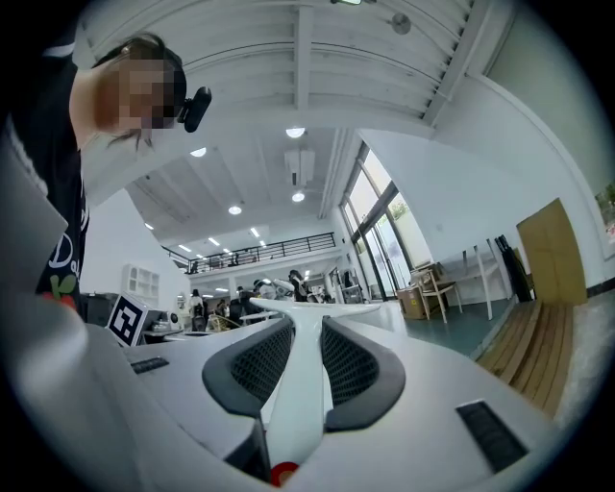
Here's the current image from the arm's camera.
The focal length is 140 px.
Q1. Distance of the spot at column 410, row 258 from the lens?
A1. 293 centimeters

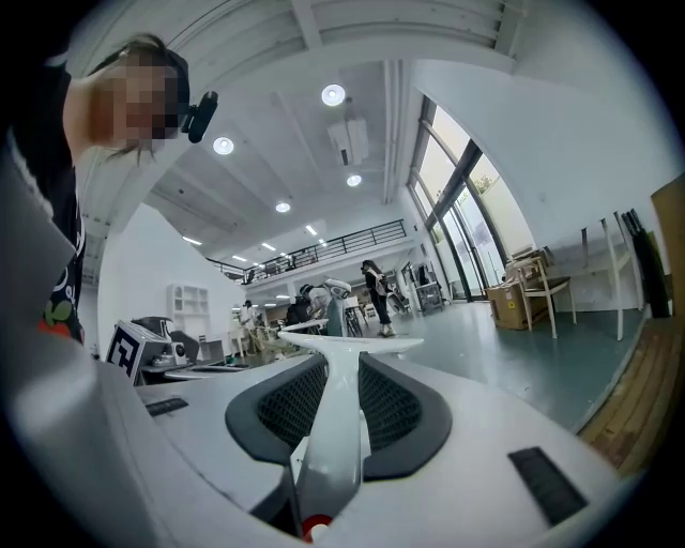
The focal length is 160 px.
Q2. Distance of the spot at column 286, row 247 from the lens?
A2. 716 centimeters

